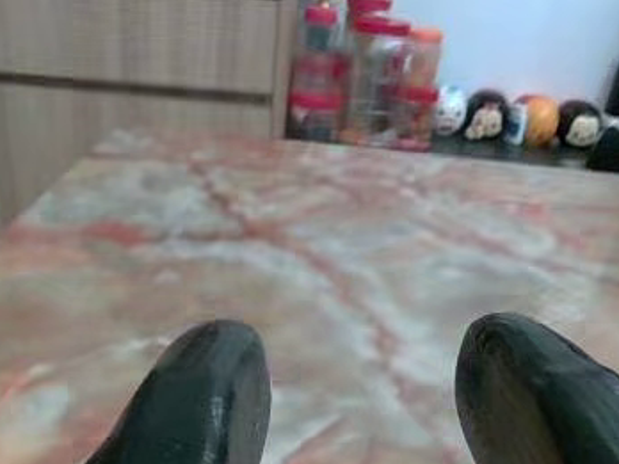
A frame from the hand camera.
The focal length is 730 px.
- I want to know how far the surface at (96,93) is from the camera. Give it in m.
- 1.191 m.
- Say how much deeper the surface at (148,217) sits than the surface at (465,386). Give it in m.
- 0.538 m.
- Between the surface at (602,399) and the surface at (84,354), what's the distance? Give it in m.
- 0.396 m.
